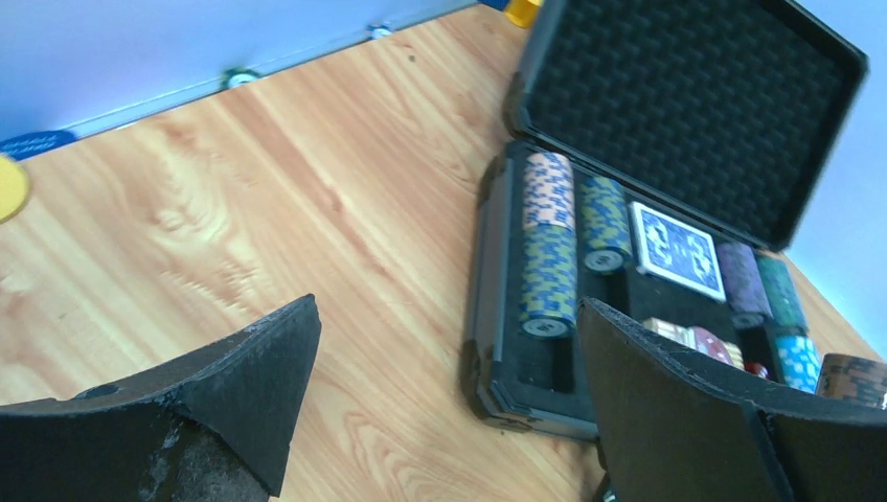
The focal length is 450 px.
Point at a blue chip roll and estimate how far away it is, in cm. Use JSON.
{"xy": [546, 318], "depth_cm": 27.5}
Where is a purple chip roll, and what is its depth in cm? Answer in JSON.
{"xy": [741, 274], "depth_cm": 38.8}
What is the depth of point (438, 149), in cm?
38.2
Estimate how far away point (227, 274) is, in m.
0.262
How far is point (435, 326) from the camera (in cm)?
30.8
